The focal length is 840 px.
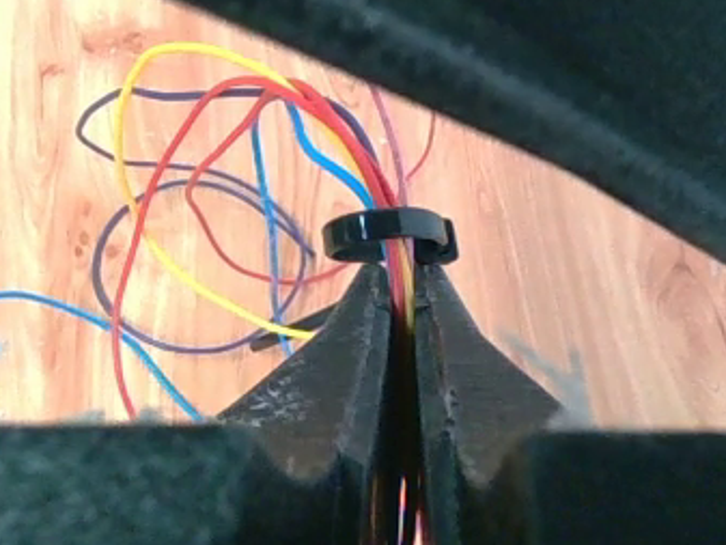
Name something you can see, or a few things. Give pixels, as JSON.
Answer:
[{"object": "zip tie", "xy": [391, 235]}]

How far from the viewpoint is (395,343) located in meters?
0.118

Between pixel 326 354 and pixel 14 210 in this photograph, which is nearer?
pixel 326 354

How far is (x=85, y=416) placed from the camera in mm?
291

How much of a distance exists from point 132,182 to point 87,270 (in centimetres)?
3.9

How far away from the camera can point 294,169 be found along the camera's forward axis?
352mm

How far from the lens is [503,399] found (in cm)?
8.8

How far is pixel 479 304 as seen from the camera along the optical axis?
1.188 ft

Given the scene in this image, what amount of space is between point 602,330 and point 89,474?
367 mm

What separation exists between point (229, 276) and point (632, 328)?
18.8cm

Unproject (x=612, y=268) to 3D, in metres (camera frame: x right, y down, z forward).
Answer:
(0.119, -0.002, 0.396)

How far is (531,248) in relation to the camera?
1.254 ft

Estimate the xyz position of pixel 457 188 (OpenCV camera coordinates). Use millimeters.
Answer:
(43, -39, 379)

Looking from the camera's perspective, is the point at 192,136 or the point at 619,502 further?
the point at 192,136

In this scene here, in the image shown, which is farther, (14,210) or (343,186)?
(343,186)

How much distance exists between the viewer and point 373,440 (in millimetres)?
80

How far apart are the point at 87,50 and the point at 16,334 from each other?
0.119 metres

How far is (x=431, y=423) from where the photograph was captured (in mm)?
92
